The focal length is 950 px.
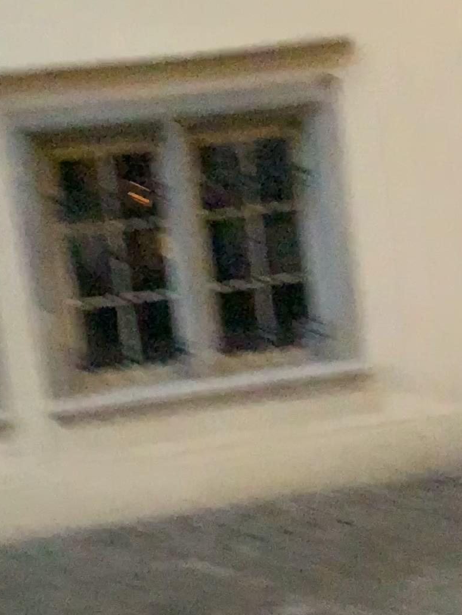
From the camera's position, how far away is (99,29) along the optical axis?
487cm

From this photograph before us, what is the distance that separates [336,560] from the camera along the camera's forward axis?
4001 mm

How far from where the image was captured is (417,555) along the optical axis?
3910mm

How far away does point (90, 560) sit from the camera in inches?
178

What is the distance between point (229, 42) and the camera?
497 centimetres

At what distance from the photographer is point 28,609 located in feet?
12.1
